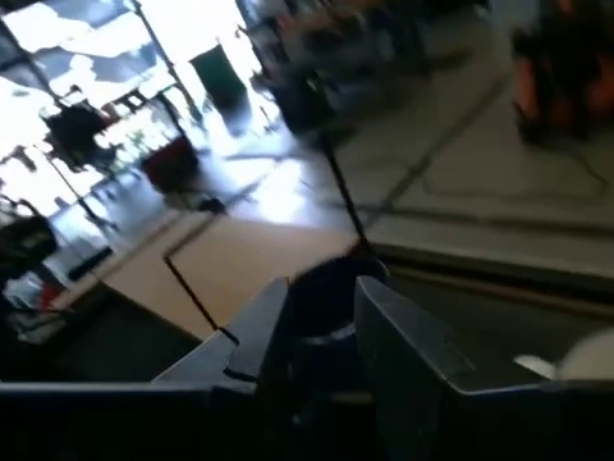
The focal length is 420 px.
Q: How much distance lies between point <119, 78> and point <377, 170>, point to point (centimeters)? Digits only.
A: 199.4
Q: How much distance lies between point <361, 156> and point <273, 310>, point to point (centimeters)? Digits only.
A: 242.5
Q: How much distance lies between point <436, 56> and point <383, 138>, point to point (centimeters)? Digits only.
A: 105.0
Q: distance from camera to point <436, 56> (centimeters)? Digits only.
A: 312.8
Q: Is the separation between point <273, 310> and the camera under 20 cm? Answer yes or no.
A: Yes
